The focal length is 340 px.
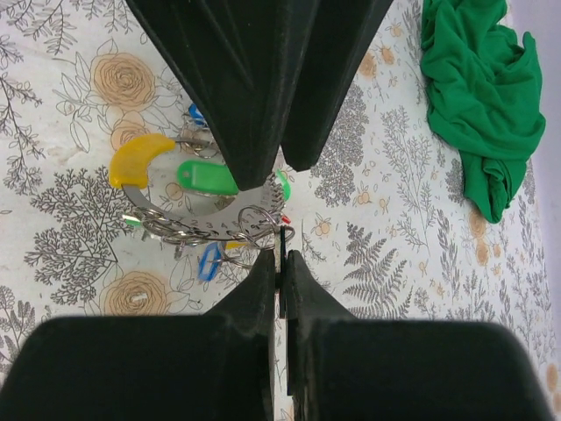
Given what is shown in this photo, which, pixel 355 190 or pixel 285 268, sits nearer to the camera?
pixel 285 268

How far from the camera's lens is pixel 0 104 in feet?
0.629

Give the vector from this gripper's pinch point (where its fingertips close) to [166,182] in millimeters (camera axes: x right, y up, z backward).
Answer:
(-80, 40, -87)

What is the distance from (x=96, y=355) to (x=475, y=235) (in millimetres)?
478

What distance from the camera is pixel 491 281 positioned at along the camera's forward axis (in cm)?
44.3

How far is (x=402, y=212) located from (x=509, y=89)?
7.42 inches

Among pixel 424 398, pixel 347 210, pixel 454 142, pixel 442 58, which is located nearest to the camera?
pixel 424 398

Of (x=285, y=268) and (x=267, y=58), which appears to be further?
(x=285, y=268)

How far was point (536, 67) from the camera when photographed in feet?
1.397

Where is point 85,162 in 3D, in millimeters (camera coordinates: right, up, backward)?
(-123, 32, -211)

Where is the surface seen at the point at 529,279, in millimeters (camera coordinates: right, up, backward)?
(363, -96, -500)

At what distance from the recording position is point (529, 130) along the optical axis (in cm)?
39.6

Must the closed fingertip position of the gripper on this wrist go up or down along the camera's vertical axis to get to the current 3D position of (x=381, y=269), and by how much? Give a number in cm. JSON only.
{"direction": "down", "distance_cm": 3.6}

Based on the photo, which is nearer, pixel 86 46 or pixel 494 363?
pixel 494 363

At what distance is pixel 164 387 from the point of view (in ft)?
0.099

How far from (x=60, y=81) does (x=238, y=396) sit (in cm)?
23.3

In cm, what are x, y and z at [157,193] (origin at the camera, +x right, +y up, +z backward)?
(-8.6, 1.4, -23.2)

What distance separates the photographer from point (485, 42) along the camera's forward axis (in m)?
0.411

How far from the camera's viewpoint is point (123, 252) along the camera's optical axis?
0.219 metres

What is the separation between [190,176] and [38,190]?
0.292 feet

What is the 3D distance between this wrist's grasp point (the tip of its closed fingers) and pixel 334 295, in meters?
0.171

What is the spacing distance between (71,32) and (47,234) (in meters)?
0.127

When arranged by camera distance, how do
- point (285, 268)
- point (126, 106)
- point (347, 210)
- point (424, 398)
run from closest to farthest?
1. point (424, 398)
2. point (285, 268)
3. point (126, 106)
4. point (347, 210)

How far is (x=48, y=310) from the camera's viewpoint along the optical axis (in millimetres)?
195

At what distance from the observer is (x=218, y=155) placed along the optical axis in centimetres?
25.8

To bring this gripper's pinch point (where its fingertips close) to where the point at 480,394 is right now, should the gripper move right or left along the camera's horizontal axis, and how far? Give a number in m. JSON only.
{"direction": "right", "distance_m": 0.018}

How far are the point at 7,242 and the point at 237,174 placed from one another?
15.6 cm
